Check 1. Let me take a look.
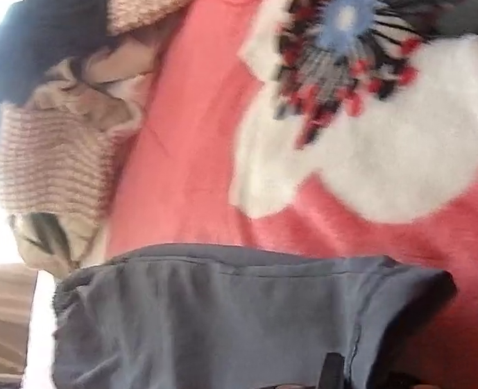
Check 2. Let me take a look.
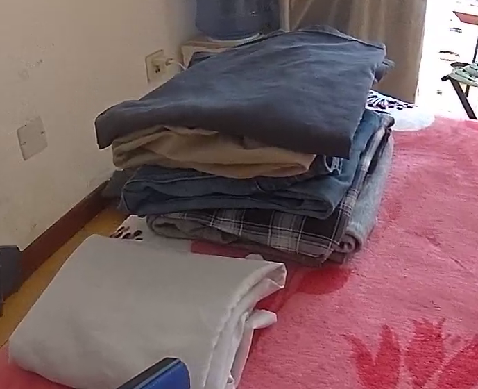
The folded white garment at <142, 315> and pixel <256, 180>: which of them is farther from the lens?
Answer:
Pixel <256, 180> is the more distant one.
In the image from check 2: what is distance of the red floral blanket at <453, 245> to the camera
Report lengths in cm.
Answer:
It's 53.5 cm away.
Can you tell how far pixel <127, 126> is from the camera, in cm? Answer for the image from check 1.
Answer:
The camera is 53.9 cm from pixel <127, 126>.
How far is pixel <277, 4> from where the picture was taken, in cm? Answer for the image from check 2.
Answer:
That's 168.3 cm.
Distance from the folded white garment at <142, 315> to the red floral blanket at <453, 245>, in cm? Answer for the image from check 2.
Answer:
About 34.1 cm apart.
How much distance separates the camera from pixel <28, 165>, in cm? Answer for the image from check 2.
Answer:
I'd estimate 131.5 cm.
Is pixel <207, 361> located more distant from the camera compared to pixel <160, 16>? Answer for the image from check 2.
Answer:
No.
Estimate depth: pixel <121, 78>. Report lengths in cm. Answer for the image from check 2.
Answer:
It's about 155.1 cm away.
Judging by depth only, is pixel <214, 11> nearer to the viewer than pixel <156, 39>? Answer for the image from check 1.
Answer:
Yes.
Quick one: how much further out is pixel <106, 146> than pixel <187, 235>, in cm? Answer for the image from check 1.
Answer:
By about 17.6 cm.
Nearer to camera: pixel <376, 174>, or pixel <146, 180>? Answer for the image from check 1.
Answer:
Pretty sure it's pixel <376, 174>.
